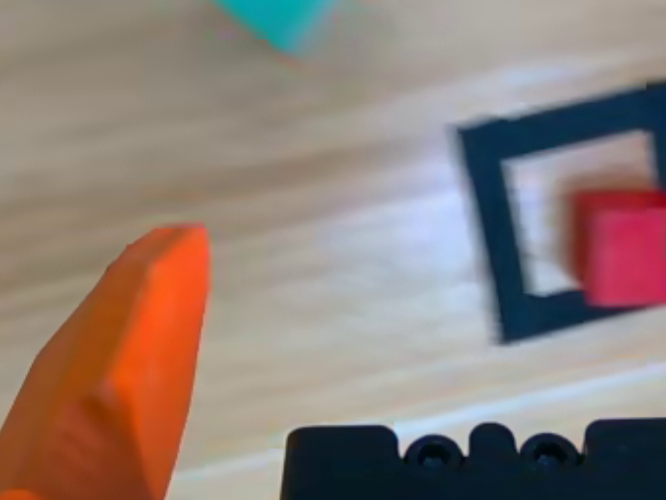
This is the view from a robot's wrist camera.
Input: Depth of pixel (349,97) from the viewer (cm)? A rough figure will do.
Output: 33 centimeters.
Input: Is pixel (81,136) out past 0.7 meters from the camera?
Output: No.
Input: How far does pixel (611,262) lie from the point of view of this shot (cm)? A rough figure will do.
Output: 30 centimeters.
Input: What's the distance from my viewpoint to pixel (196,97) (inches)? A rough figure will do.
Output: 13 inches.
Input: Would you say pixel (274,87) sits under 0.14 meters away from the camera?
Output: No.
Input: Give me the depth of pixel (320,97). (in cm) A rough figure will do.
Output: 33 centimeters.
